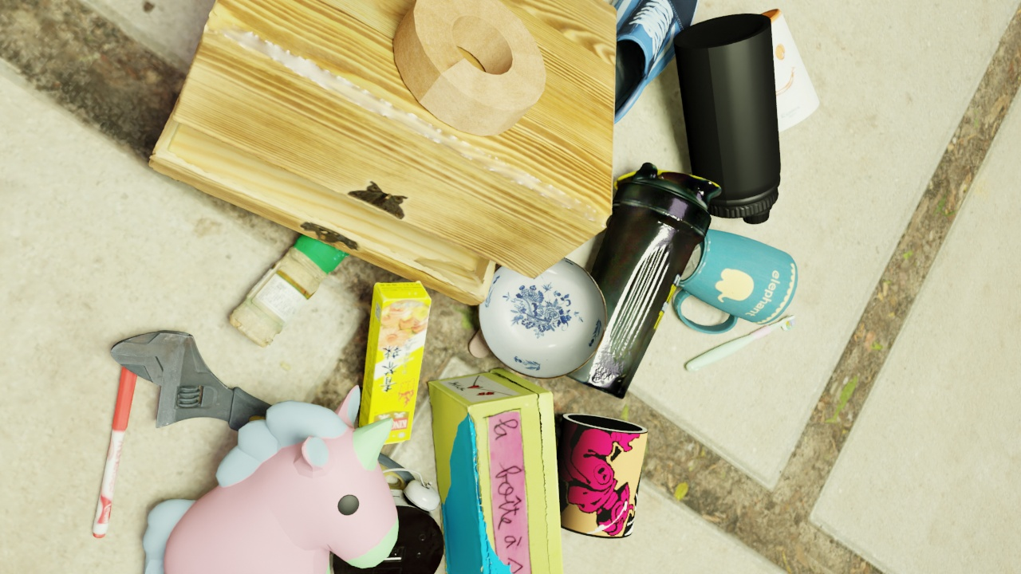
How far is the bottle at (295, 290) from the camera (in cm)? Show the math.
Edge pixels: (325, 243), (244, 334)
Physical size parallel to the image plane ≈ 10.0 cm
Size in pixels = √((325 - 244)² + (334 - 243)²) = 122 px
Focal length ≈ 730 px
Distance = focal length · physical size / size in pixels = 730 · 10.0 / 122 = 59.8 cm
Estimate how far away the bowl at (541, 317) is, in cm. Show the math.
Edge pixels: (478, 317), (606, 317)
Physical size parallel to the image plane ≈ 11.6 cm
Size in pixels = 606 - 478 = 128 px
Distance = focal length · physical size / size in pixels = 730 · 11.6 / 128 = 66.2 cm
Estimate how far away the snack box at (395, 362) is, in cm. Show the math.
Edge pixels: (405, 282), (387, 443)
Physical size parallel to the image plane ≈ 13.5 cm
Size in pixels = √((405 - 387)² + (443 - 282)²) = 162 px
Distance = focal length · physical size / size in pixels = 730 · 13.5 / 162 = 60.8 cm
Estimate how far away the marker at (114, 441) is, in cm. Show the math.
Edge pixels: (129, 371), (99, 537)
Physical size parallel to the image plane ≈ 13.1 cm
Size in pixels = √((129 - 99)² + (537 - 371)²) = 169 px
Distance = focal length · physical size / size in pixels = 730 · 13.1 / 169 = 56.6 cm
